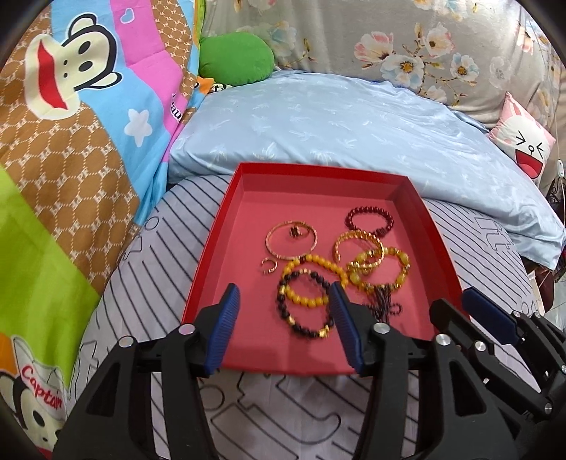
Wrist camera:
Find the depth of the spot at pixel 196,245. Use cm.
Somewhere near 24.8 cm.

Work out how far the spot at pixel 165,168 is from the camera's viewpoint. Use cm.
Around 33.5 cm.

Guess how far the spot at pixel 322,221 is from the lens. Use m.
Looks like 0.276 m.

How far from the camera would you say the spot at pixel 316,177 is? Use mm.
289 mm, roughly.

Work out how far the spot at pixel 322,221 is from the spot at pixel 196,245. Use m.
Looks like 0.160 m.

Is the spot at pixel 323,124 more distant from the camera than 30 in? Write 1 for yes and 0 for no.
0

